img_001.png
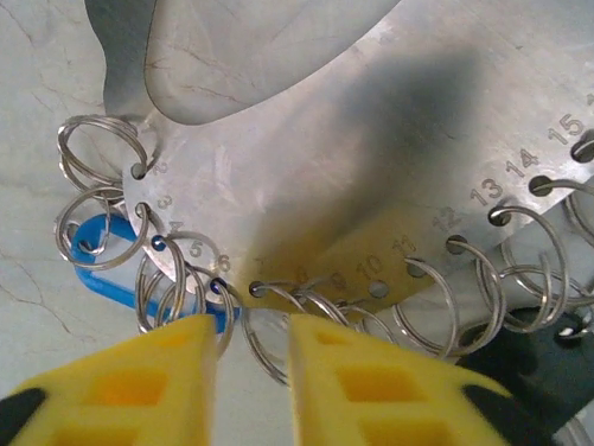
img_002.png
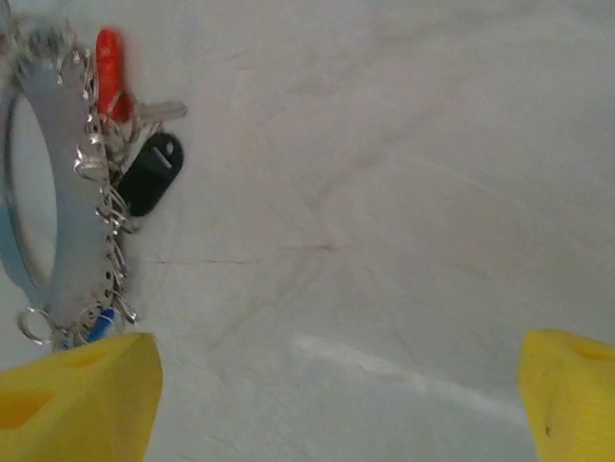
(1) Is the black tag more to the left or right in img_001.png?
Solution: right
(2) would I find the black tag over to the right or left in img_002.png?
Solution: left
